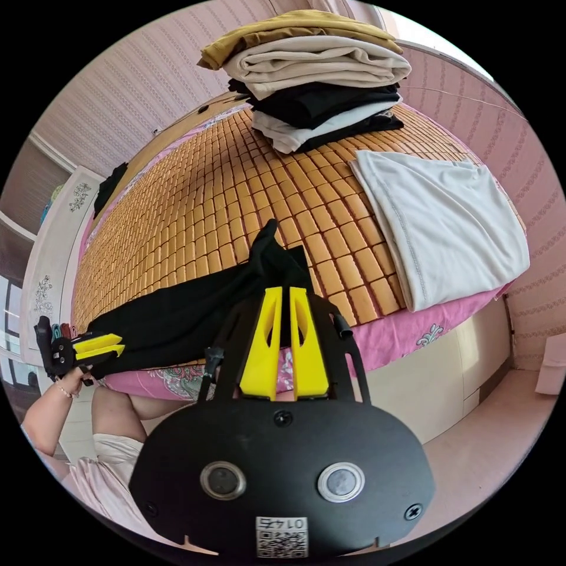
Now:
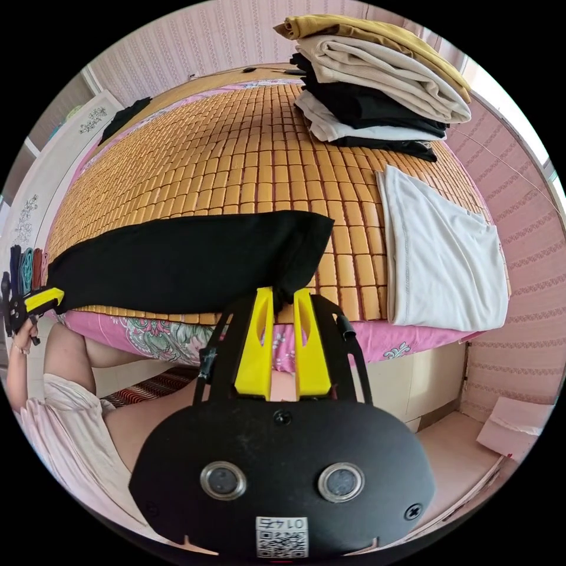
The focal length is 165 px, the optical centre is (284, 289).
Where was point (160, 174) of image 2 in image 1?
[157, 234]
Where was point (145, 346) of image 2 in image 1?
[184, 392]
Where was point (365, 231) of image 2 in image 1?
[357, 225]
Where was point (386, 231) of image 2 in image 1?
[377, 217]
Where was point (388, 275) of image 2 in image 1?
[393, 261]
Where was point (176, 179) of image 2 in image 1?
[172, 235]
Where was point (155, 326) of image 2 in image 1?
[188, 372]
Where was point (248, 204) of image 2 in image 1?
[240, 238]
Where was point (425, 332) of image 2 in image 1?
[453, 306]
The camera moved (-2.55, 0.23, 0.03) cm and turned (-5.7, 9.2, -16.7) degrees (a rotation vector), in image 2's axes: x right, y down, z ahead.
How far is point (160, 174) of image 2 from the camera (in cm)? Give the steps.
Match in image 1: (157, 234)
Lens distortion: too large to triangulate
Estimated depth: about 25.9 cm
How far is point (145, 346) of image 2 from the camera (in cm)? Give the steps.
Match in image 1: (184, 392)
Lens distortion: too large to triangulate
Estimated depth: about 22.1 cm
